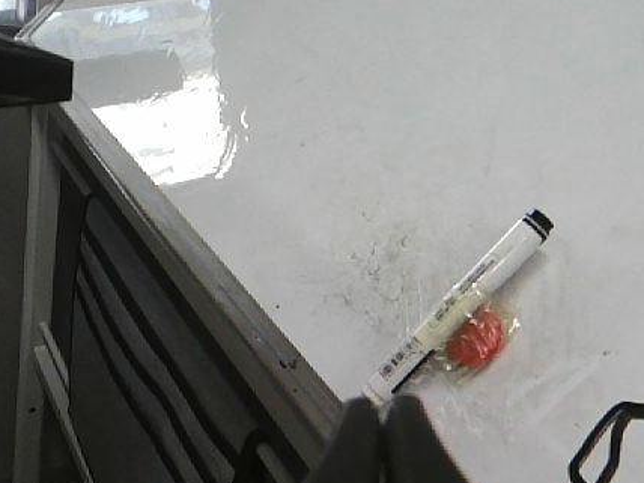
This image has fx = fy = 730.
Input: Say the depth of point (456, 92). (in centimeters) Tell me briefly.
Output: From the lens, point (456, 92) is about 43.8 centimeters away.
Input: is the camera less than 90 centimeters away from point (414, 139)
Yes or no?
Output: yes
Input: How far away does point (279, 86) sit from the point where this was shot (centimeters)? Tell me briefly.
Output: From the lens, point (279, 86) is about 54.8 centimeters away.
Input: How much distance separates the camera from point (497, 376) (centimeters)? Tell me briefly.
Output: From the viewpoint of this photo, point (497, 376) is 32.9 centimeters away.
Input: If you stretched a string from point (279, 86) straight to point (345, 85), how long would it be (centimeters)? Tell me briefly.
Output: Point (279, 86) and point (345, 85) are 6.5 centimeters apart.
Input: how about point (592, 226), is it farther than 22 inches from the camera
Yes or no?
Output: no
